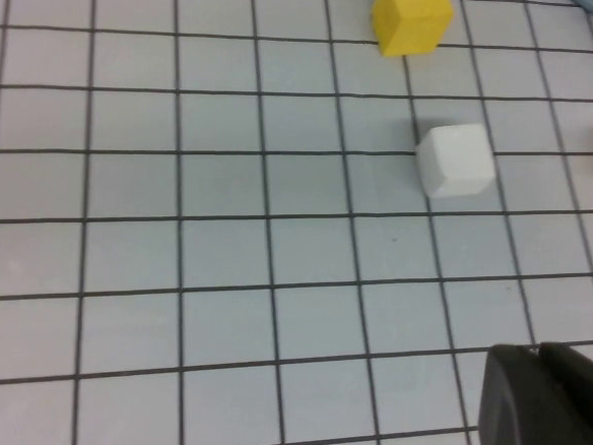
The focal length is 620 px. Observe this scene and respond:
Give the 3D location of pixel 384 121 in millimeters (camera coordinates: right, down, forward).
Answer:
(57, -66, 403)

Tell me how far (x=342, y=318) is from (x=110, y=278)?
5.02 inches

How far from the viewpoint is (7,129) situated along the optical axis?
0.354 meters

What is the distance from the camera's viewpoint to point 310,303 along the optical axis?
1.126ft

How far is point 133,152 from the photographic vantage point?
36.0cm

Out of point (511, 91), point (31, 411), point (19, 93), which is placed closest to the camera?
point (31, 411)

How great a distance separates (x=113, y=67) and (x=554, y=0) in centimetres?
33.1

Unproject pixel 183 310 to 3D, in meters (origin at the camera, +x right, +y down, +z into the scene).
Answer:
(-0.060, 0.047, 0.329)

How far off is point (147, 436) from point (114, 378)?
33 mm

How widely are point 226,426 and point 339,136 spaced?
18.8cm

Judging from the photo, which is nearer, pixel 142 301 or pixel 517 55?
pixel 142 301

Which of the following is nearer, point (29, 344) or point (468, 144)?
point (29, 344)

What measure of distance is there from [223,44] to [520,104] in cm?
20.5

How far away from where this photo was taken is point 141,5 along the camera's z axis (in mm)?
408

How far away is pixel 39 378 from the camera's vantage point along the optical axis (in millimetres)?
305

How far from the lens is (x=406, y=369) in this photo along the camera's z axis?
0.340 m

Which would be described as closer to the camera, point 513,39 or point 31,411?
point 31,411

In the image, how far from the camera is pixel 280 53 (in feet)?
1.350

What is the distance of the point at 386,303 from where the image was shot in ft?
1.157

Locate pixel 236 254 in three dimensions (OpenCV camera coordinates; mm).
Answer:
(-34, 18, 347)

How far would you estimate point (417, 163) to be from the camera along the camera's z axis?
1.282ft

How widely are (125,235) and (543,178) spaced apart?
266 mm

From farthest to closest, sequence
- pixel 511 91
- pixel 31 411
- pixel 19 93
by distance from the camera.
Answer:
1. pixel 511 91
2. pixel 19 93
3. pixel 31 411
